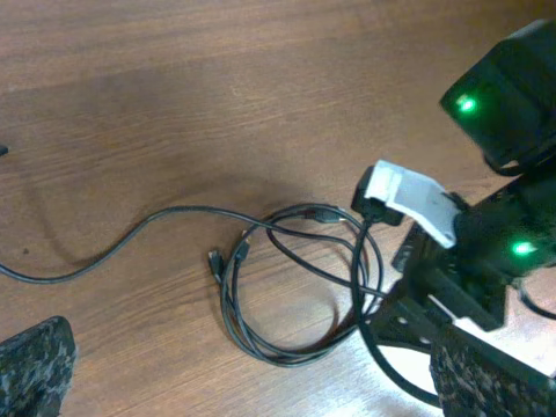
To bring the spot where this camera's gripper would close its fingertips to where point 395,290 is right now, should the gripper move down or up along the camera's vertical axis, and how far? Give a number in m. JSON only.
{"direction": "down", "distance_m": 0.024}

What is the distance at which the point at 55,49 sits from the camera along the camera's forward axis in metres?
0.395

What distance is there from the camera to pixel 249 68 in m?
0.473

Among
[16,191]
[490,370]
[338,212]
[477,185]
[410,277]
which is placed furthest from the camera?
[477,185]

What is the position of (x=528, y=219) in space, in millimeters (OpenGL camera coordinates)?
(151, -7, -233)

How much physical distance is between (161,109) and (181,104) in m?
0.024

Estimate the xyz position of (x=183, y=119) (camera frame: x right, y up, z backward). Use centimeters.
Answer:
(-10.9, 10.2, -42.9)

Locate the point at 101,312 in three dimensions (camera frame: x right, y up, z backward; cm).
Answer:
(-17.4, -10.2, -36.1)

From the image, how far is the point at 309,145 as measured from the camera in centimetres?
48.0

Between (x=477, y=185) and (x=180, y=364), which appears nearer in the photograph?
(x=180, y=364)

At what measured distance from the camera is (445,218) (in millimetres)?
281

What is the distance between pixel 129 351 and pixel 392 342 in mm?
247

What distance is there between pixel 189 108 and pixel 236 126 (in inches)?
2.34

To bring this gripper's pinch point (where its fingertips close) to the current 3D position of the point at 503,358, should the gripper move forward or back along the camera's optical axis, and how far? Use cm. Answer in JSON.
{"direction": "back", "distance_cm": 1.8}

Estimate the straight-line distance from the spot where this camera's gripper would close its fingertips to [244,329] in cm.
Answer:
32.2

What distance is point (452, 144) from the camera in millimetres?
565

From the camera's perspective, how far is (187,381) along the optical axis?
37.5 cm

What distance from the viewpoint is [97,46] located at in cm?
41.2

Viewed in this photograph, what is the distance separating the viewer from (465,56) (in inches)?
24.17

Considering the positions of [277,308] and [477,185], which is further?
[477,185]

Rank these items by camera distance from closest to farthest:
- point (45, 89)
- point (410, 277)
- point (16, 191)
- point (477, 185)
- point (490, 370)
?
point (490, 370)
point (410, 277)
point (16, 191)
point (45, 89)
point (477, 185)

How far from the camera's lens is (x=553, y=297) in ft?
1.875

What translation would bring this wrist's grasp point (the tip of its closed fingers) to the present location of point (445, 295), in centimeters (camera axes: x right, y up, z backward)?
(11.9, -2.6, -16.6)

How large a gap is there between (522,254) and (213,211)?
0.287m

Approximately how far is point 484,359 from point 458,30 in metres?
0.677

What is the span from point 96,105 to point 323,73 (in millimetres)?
291

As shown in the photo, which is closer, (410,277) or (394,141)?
(410,277)
